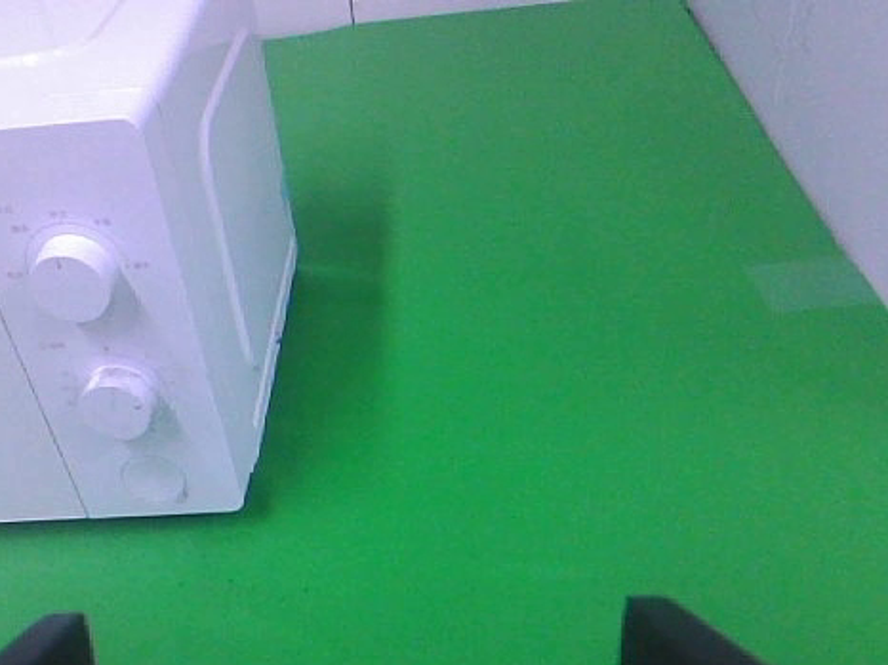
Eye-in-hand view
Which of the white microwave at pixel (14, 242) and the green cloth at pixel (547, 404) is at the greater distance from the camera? The green cloth
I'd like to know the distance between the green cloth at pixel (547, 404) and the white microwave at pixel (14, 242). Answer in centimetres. Approx. 33.6 centimetres
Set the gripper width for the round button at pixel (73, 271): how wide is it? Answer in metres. Approx. 0.037 metres
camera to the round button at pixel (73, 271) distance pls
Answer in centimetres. Approx. 41.7 centimetres
